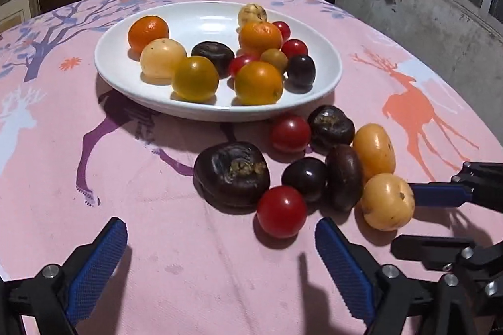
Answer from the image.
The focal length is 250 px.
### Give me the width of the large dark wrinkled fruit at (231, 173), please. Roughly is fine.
5 centimeters

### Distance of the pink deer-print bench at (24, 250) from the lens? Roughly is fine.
11 centimeters

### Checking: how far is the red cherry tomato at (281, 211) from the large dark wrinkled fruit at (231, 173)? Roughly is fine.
4 centimeters

